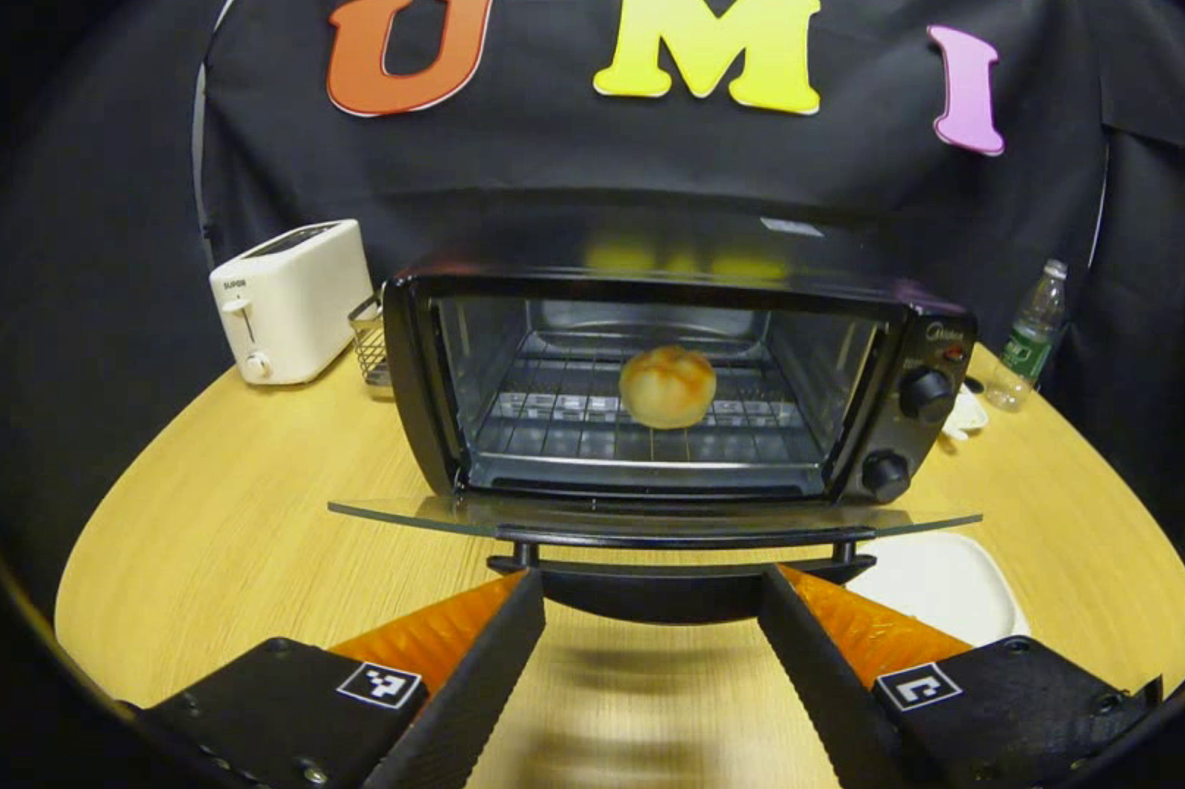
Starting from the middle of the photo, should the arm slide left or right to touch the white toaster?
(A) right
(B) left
B

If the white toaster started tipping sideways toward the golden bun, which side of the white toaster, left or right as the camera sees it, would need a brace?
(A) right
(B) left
A

